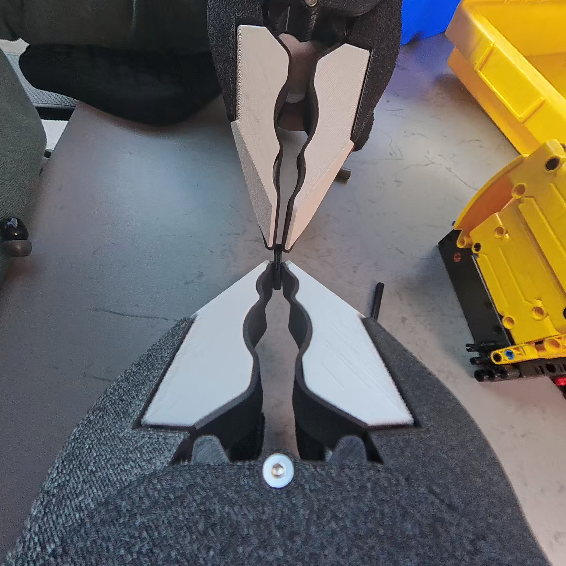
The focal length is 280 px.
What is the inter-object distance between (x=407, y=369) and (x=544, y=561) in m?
0.04

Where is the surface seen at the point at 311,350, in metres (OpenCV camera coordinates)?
(0.009, 0.021, 0.082)

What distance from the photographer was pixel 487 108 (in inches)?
11.82

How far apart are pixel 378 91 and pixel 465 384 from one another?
0.572ft

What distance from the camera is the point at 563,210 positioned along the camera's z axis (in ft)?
0.40

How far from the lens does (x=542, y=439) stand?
0.16m

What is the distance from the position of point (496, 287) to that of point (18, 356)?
266 mm

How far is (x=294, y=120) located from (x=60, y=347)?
20.5 cm

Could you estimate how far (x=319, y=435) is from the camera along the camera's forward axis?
0.240 feet

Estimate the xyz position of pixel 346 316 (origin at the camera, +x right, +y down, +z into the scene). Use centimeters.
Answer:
(2.2, 1.2, 9.6)

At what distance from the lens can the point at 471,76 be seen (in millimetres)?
306

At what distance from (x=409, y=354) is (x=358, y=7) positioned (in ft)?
0.51

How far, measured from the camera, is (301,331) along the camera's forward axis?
10.1 centimetres

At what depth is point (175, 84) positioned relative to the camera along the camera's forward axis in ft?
0.77

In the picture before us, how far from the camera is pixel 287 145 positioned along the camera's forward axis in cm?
24.8

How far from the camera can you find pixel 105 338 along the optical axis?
6.12 inches

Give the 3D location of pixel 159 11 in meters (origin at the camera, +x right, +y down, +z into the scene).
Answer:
(-0.093, -0.203, 0.215)

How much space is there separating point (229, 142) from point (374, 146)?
13.3 cm
